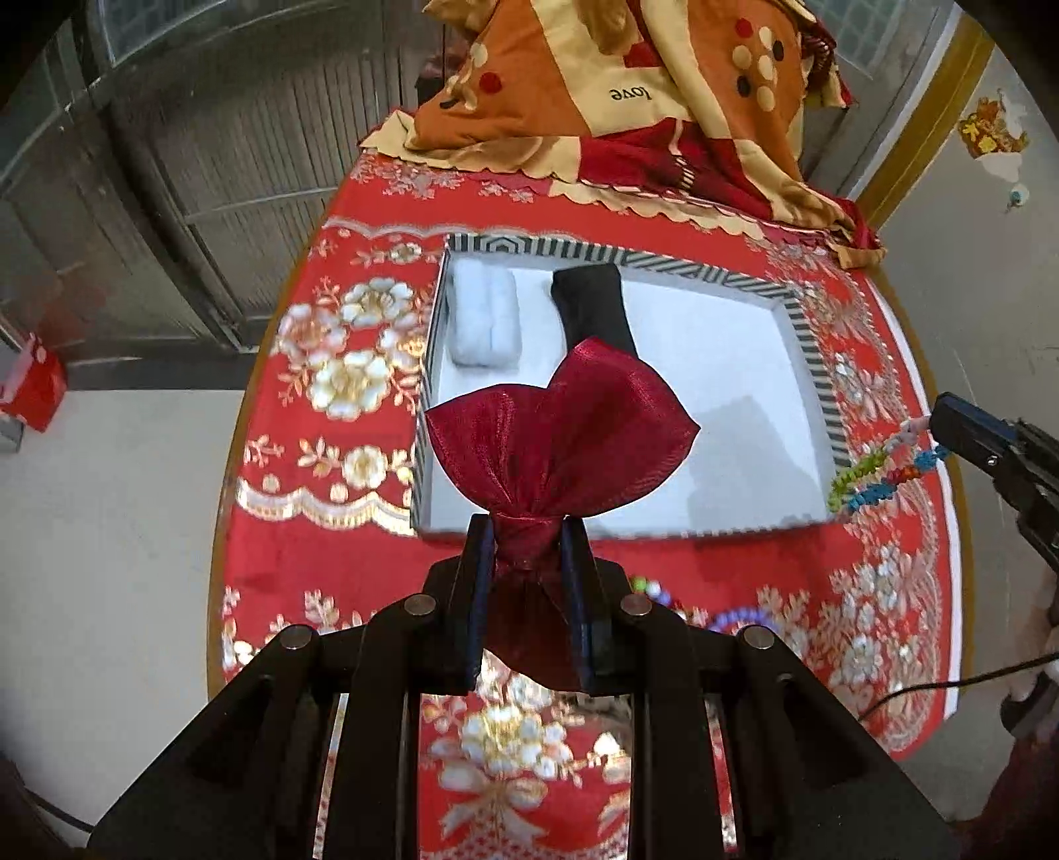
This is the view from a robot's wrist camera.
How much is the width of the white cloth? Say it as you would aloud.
five centimetres
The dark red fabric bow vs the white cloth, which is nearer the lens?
the dark red fabric bow
